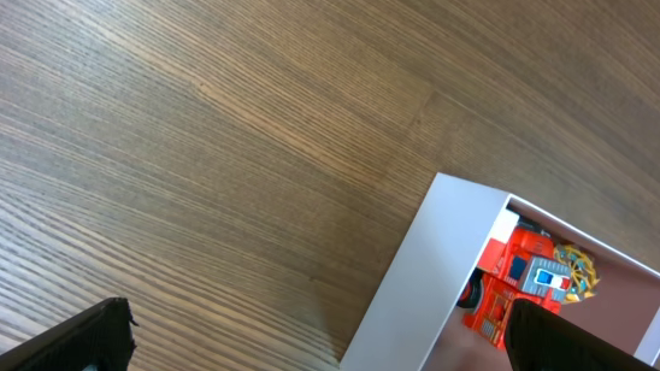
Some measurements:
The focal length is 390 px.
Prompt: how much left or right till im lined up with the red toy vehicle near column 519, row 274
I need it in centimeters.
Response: Right: 15.1 centimeters.

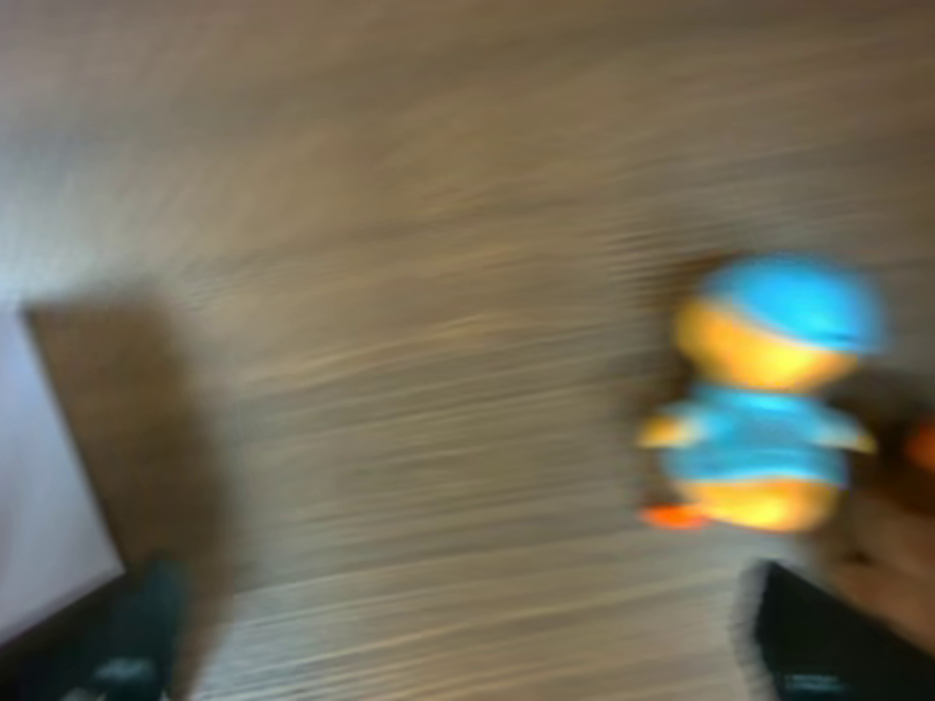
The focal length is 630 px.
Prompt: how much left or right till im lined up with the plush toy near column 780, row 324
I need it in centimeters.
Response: Right: 10.3 centimeters.

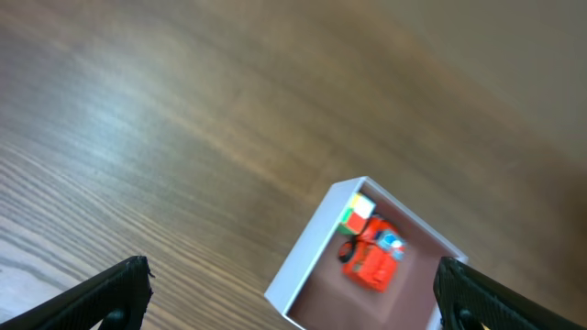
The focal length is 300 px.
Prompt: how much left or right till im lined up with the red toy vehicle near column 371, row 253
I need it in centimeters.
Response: Right: 10.2 centimeters.

